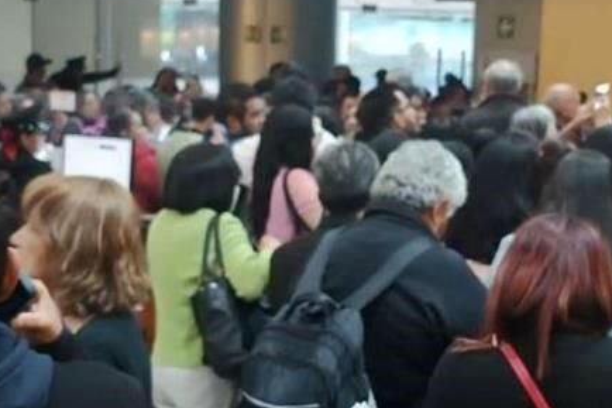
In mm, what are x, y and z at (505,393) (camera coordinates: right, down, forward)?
(436, 414, 2674)

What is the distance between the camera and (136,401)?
188cm

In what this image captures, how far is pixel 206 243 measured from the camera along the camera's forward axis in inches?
171

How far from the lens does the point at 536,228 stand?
109 inches

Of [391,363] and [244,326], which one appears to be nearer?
[391,363]

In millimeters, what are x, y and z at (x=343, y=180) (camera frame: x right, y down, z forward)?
(120, -76, 3956)

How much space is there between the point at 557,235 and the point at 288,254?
1452mm

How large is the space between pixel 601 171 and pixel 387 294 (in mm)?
961

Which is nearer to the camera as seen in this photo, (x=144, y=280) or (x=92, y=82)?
(x=144, y=280)

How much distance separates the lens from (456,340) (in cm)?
299

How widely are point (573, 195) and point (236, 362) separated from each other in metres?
1.31

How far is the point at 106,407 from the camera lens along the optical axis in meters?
1.81

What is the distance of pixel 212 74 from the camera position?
23.1m

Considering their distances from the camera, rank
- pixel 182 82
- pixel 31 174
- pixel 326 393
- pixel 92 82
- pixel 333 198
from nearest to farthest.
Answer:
pixel 326 393 < pixel 333 198 < pixel 31 174 < pixel 182 82 < pixel 92 82

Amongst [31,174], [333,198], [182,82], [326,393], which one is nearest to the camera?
[326,393]

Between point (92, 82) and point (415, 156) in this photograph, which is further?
point (92, 82)

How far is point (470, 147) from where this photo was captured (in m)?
5.79

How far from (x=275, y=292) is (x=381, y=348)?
0.76 meters

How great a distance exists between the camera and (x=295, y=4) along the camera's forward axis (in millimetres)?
13939

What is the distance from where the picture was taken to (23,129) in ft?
20.3

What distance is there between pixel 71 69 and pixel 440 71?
1286 centimetres

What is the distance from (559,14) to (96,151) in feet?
25.1

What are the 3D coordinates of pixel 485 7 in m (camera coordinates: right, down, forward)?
(1.88, -2.05, 13.00)
